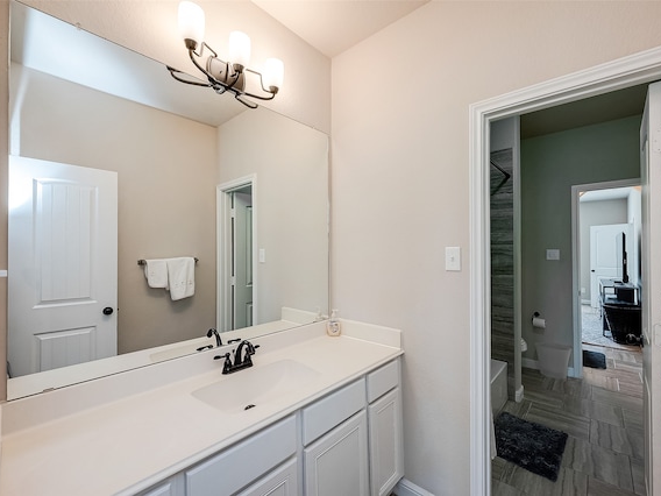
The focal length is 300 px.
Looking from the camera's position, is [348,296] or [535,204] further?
[535,204]

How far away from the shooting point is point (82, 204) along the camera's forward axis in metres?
1.17

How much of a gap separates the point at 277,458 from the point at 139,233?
105 centimetres

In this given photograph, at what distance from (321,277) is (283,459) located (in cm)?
112

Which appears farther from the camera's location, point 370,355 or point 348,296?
point 348,296

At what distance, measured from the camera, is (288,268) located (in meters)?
1.97

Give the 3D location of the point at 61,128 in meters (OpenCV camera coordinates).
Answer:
(-0.96, -0.43, 1.12)

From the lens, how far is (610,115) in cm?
287

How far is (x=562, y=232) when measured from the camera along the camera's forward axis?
129 inches

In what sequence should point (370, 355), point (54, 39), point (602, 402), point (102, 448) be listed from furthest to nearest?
point (602, 402), point (370, 355), point (54, 39), point (102, 448)

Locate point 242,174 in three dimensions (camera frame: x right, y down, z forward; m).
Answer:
(-0.48, -0.41, 1.70)

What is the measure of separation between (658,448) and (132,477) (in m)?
1.82

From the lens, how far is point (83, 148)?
117 centimetres

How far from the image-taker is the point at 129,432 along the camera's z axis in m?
0.99

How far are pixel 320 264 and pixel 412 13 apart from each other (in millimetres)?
1565

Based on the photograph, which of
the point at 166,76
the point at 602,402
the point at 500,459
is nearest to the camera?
the point at 166,76

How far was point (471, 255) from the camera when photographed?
56.9 inches

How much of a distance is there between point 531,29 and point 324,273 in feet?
5.41

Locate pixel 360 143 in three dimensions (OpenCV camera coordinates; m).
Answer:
(0.19, -0.66, 1.93)

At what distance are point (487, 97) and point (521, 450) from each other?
2.27 metres

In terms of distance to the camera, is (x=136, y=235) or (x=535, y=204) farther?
(x=535, y=204)

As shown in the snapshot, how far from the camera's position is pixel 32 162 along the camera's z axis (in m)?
1.06

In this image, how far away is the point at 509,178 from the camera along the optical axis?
8.88 feet
